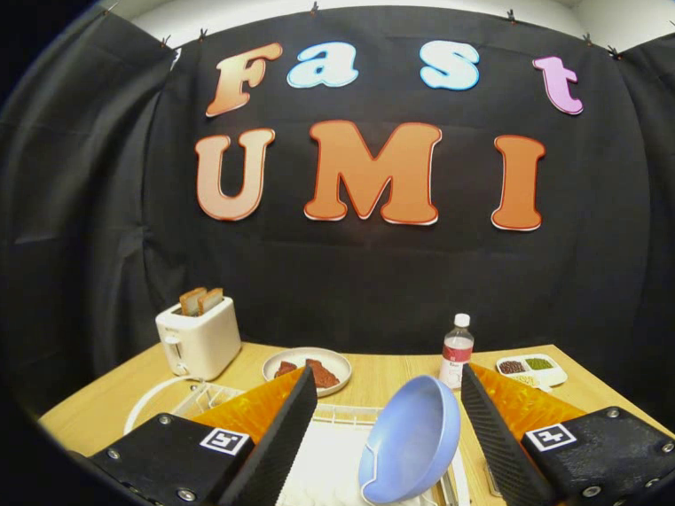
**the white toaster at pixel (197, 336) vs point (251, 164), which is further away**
point (251, 164)

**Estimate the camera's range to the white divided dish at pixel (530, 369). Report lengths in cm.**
47.2 cm

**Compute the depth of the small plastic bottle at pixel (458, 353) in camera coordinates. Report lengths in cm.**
45.5 cm

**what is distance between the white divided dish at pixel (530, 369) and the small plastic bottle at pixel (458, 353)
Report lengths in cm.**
21.3 cm

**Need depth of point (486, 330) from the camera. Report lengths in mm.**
679 mm

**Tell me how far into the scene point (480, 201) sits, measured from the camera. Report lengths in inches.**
25.5 in

